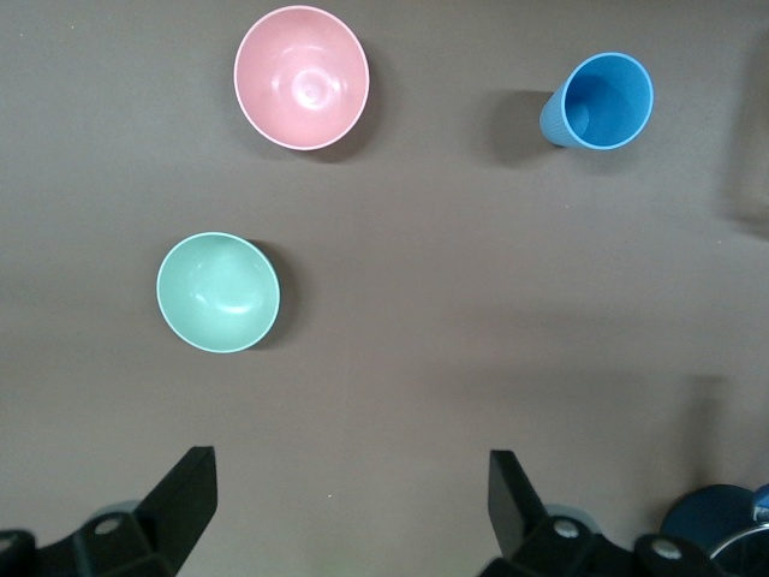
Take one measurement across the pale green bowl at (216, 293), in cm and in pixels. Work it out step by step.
Real span ≈ 13.5 cm
Edges: (218, 232), (218, 352)
Span in the image = 352 - 232 = 120 px
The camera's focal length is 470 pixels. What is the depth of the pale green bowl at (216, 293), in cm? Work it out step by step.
Depth = focal length * real span / span in the image = 470 * 13.5 / 120 = 52.9 cm
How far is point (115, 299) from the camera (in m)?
0.565
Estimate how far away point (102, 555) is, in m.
0.096
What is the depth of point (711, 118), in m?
0.515
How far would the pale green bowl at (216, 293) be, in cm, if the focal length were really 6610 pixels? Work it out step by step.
Depth = focal length * real span / span in the image = 6610 * 13.5 / 120 = 743.6 cm
